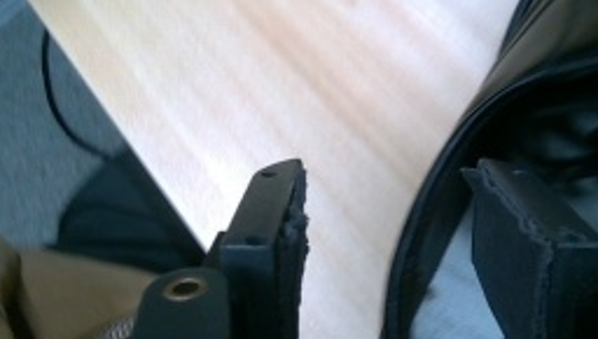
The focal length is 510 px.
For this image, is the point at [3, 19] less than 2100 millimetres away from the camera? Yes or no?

Yes

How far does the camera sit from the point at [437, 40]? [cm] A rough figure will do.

The distance from the camera to the point at [437, 40] is 22 centimetres.

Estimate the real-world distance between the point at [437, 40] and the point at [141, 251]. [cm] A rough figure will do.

distance from the point at [437, 40] to the point at [141, 251] is roughly 22 centimetres

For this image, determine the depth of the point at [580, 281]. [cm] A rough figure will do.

Looking through the camera, the point at [580, 281] is about 7 centimetres away.

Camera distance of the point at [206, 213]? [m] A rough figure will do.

Seen from the camera, the point at [206, 213] lies at a depth of 0.24 metres.

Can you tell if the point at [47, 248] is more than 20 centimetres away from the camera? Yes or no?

Yes

